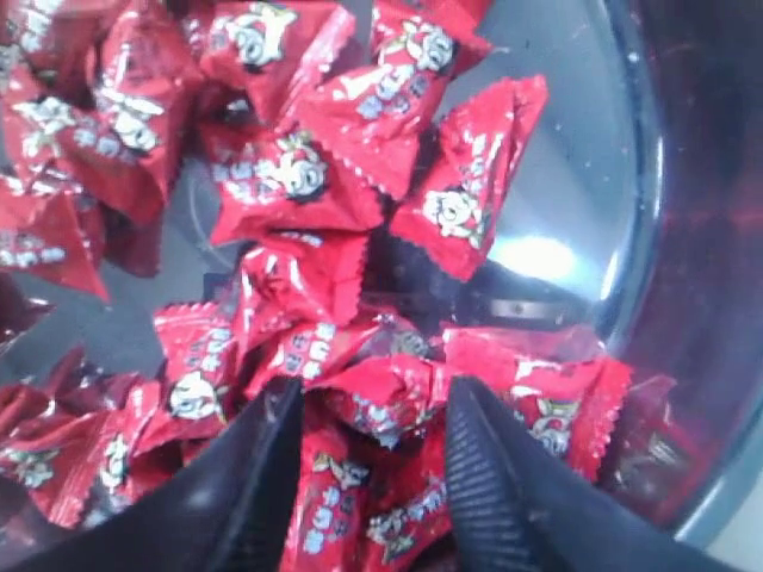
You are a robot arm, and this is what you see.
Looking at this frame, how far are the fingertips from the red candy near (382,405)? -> 9 mm.
